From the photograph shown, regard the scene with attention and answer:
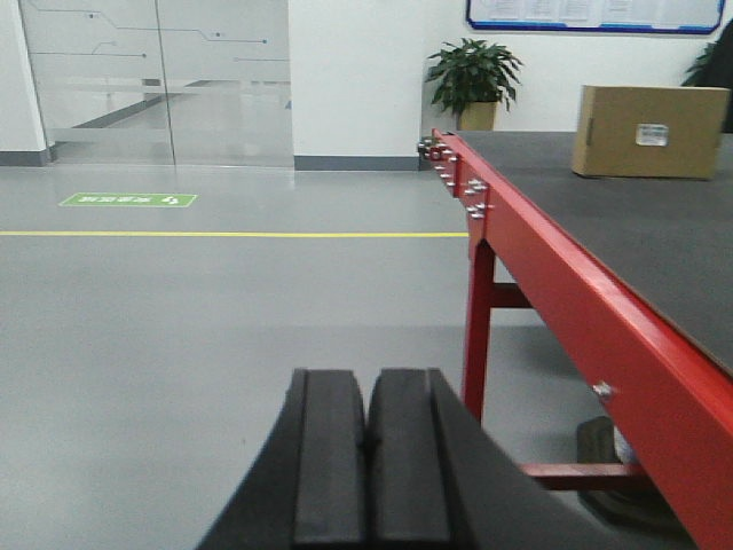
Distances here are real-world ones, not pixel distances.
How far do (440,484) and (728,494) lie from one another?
1.192 ft

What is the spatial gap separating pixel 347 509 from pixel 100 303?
2.289 meters

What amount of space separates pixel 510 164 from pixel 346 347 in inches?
39.84

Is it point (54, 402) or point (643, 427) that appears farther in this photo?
point (54, 402)

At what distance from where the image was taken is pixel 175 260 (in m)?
2.533

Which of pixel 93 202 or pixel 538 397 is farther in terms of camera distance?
pixel 93 202

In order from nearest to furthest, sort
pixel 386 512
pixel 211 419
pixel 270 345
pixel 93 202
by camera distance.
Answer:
pixel 386 512
pixel 211 419
pixel 270 345
pixel 93 202

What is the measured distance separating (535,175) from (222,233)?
7.097 feet

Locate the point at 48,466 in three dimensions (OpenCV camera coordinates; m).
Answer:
(-0.746, 0.503, 1.349)

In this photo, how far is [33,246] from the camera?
8.740 ft

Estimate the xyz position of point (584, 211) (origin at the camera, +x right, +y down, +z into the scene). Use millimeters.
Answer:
(320, -62, 834)

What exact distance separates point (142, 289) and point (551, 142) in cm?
165.9

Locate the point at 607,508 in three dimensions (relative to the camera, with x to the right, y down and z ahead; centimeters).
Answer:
(52.0, 54.8, 123.0)

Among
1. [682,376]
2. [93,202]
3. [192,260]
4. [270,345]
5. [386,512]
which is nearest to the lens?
[386,512]

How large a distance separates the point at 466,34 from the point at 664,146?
3424mm

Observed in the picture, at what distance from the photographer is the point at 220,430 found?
147.6 cm

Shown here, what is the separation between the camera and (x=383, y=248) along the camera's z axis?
2.733 meters

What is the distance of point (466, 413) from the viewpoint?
10.2 cm

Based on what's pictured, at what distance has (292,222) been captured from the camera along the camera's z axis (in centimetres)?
304.9

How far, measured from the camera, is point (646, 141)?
3.162 feet

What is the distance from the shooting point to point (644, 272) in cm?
62.8

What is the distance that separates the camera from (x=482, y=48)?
3914mm
